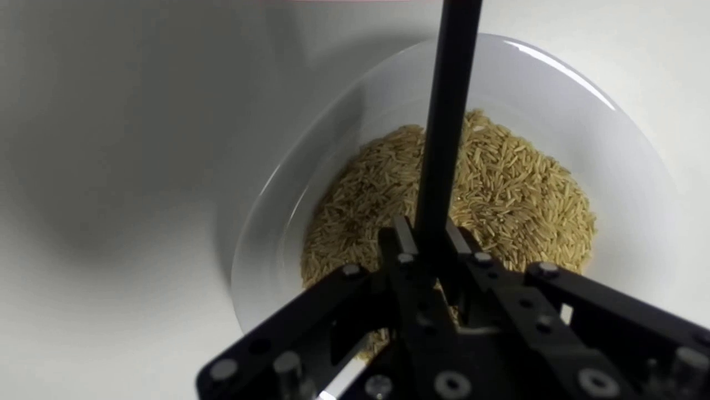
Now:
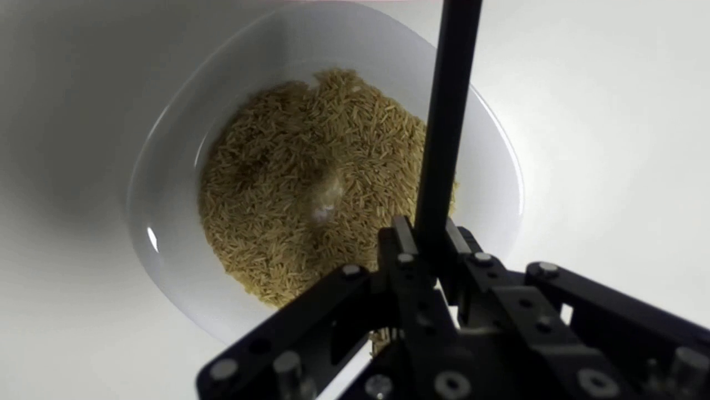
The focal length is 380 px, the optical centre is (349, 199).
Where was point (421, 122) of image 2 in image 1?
[555, 163]
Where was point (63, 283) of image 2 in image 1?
[156, 348]
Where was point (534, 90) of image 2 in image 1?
[685, 112]
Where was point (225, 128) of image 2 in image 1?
[333, 184]
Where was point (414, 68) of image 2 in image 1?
[555, 103]
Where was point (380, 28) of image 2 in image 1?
[519, 61]
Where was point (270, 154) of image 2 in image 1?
[381, 208]
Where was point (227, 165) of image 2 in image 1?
[333, 223]
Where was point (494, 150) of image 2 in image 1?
[648, 193]
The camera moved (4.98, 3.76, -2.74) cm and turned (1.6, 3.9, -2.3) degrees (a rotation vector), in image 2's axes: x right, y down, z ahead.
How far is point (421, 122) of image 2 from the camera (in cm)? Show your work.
In image 1: (555, 163)
Lens distortion: small
Corrected for the turn = (555, 163) rotated by (-1.6, -3.9, 2.3) degrees = (523, 182)
Disparity in x = 523 − 421 = 102 px
Pixels from centre = 523 − 349 = 174 px
Depth = (focal length × move right − pixels from centre × move ahead) / disparity = (380 × 4.98 − 174 × (-2.74)) / 102 = (1892.4 − (-476.76)) / 102 = 2369.16 / 102 = 23.2 cm
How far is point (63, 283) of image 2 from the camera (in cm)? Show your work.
In image 1: (156, 348)
Lens distortion: small
Corrected for the turn = (156, 348) rotated by (-1.6, -3.9, 2.3) degrees = (113, 358)
Disparity in y = 358 − 283 = 75 px
Pixels from centre = 358 − 199 = 159 px
Depth = (focal length × move down − pixels from centre × move ahead) / disparity = (380 × 3.76 − 159 × (-2.74)) / 75 = (1428.8 − (-435.66)) / 75 = 1864.46 / 75 = 24.9 cm
